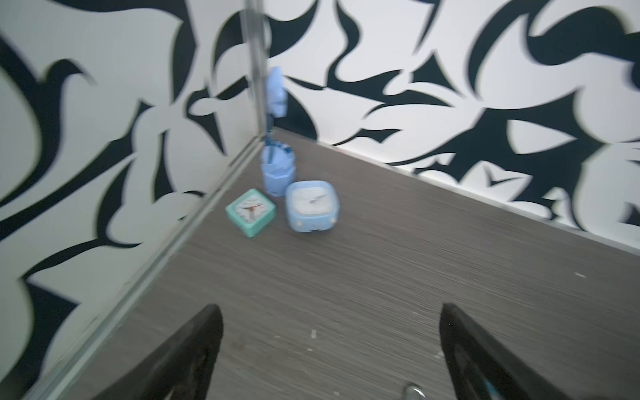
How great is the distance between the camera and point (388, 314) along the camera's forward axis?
1.138ft

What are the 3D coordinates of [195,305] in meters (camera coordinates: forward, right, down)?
(0.316, -0.189, 0.152)

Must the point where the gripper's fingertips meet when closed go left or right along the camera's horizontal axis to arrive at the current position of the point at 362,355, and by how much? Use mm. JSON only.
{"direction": "right", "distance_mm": 48}

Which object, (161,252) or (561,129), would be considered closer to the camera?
(161,252)

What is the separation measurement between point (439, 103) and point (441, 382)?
45.1cm

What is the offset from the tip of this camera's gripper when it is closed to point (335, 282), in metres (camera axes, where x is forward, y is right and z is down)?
(0.271, 0.013, 0.088)

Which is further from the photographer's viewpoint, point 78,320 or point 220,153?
point 220,153

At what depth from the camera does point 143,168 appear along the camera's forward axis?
340 mm

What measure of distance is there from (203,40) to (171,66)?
7.6 cm

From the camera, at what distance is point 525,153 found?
1.570 ft

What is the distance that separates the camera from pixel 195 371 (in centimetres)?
8.2

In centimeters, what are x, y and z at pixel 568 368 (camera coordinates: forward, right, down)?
(33.4, 35.8, 24.9)

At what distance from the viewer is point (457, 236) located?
0.458 meters

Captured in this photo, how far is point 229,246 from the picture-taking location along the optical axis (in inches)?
14.81

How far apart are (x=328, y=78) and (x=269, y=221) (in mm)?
322

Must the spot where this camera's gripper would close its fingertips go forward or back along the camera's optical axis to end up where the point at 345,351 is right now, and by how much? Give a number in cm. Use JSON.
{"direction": "forward", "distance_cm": 21.5}

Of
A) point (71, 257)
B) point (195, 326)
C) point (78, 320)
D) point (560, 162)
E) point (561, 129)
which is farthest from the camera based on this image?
point (560, 162)

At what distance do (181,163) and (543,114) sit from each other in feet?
2.241

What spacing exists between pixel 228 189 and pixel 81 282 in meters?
0.230

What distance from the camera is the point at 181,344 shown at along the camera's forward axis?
73 millimetres

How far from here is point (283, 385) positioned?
0.278 m

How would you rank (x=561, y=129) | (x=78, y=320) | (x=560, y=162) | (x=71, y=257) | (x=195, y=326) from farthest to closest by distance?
(x=560, y=162), (x=561, y=129), (x=78, y=320), (x=71, y=257), (x=195, y=326)

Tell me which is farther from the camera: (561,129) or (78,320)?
(561,129)

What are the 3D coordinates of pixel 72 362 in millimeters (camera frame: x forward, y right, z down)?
(278, -318, 199)

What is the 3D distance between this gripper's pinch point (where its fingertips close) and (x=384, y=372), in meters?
0.282

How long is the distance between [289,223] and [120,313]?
263mm

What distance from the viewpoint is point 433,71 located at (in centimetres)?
43.4
